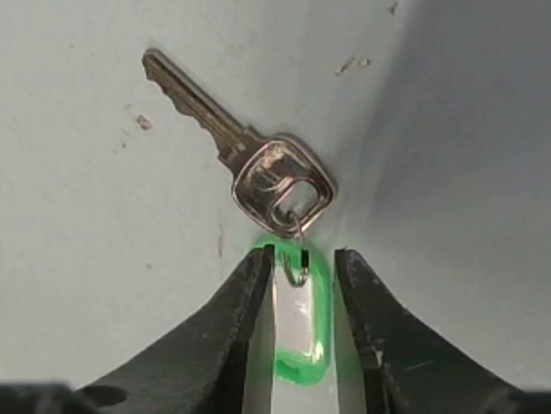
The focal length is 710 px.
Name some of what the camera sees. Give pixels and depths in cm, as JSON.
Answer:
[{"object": "green-headed key", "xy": [248, 141], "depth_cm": 16.2}]

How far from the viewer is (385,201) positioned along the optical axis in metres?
0.154

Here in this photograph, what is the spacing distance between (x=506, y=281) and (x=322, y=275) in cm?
4.5

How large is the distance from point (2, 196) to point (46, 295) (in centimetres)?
3.9

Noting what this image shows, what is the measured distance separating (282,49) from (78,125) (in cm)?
6.9

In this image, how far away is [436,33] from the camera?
128 mm

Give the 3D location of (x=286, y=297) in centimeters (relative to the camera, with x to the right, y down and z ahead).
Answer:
(0.3, 2.3, 18.4)

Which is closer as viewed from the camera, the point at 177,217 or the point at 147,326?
the point at 177,217

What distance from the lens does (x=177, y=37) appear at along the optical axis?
0.517ft

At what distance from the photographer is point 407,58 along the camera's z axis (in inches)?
5.27

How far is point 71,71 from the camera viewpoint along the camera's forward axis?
7.07 inches

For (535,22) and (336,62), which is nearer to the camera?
(535,22)

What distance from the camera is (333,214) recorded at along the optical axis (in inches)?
6.42

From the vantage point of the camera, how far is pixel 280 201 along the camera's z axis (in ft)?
0.552

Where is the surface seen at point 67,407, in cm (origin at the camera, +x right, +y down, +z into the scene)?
(-1.0, 1.0, 3.5)

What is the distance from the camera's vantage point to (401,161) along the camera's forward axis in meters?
0.147

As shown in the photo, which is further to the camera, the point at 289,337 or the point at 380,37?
the point at 289,337

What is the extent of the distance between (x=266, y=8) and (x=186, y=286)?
0.090m
